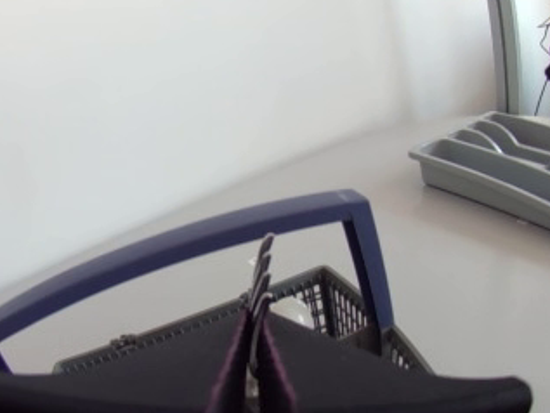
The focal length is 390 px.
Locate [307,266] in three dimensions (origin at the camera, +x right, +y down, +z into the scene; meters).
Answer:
(0.042, 0.076, 0.494)

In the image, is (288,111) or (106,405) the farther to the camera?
(288,111)

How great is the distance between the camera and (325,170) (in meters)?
0.75

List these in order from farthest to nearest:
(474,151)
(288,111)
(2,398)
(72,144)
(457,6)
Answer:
(457,6), (288,111), (72,144), (474,151), (2,398)

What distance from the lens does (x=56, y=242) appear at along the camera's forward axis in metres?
0.65

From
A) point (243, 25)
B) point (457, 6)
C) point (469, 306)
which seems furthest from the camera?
point (457, 6)

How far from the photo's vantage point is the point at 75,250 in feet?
2.19

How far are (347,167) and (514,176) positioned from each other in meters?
0.32

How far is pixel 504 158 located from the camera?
1.731ft

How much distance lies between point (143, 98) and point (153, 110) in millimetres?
30

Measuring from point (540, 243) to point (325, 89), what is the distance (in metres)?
0.58

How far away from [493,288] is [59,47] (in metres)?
0.72

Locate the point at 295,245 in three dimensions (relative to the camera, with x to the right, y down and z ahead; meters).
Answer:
(0.029, 0.054, 0.542)

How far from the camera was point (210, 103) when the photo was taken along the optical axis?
0.73 metres

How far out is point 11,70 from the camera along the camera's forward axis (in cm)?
52.6

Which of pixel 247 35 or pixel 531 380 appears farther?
pixel 247 35

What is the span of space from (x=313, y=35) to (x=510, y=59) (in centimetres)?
49.9

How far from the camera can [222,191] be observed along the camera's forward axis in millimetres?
777

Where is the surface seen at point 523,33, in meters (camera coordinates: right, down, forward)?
(0.991, -0.683, 1.225)

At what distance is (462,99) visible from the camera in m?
1.11

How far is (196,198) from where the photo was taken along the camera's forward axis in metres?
0.77

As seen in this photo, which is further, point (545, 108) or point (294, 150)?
point (545, 108)
